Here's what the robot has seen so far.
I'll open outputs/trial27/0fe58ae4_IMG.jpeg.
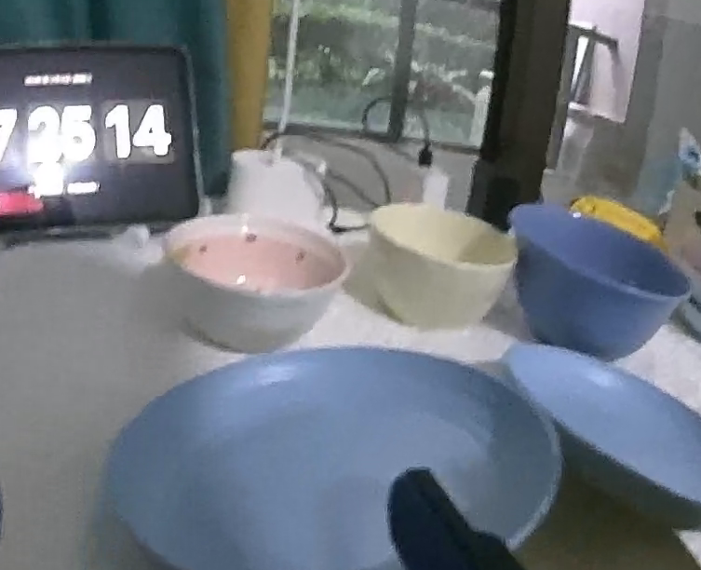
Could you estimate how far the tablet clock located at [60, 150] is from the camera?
433 mm

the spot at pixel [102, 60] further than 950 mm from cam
No

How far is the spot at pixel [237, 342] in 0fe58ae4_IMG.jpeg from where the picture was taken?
345 mm

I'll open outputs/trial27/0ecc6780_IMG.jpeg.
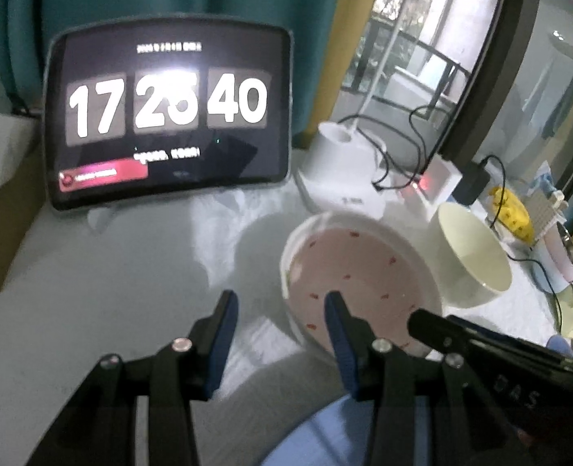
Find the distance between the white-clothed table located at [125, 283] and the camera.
159 mm

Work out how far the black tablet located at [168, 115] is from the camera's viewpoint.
184 mm

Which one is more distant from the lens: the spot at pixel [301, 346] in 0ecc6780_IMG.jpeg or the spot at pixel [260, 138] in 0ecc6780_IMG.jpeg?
The spot at pixel [260, 138] in 0ecc6780_IMG.jpeg

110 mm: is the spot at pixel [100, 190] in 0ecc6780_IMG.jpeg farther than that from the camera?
Yes

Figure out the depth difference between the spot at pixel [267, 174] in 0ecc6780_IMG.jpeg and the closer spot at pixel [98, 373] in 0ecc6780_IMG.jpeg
194 mm

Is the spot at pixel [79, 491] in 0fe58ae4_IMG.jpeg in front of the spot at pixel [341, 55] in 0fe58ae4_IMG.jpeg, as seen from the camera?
Yes

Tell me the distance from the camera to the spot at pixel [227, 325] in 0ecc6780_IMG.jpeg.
97 mm

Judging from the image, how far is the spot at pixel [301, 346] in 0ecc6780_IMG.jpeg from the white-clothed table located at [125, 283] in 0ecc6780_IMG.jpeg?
139 mm

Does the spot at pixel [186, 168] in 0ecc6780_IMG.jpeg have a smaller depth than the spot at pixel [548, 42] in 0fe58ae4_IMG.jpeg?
Yes

